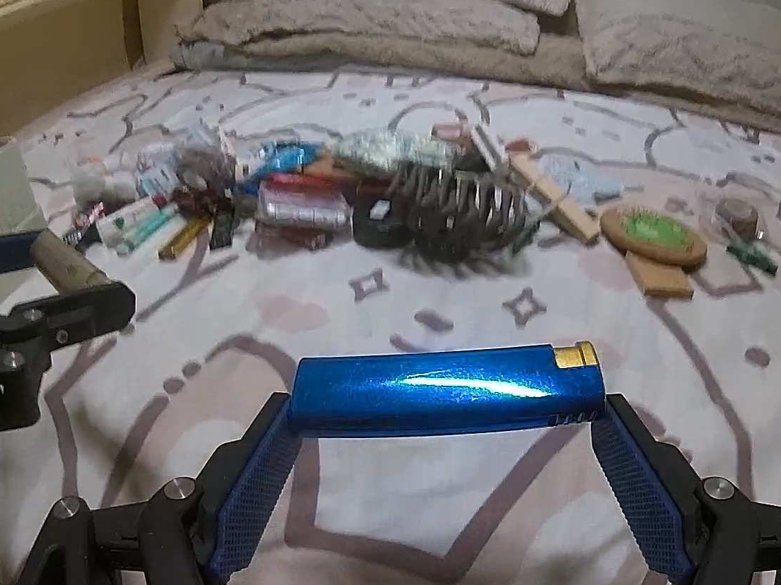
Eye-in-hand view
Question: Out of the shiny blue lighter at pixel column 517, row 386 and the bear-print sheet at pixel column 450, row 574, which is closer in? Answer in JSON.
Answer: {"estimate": "shiny blue lighter"}

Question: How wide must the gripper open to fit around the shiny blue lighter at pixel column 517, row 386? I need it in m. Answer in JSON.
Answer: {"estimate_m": 0.02}

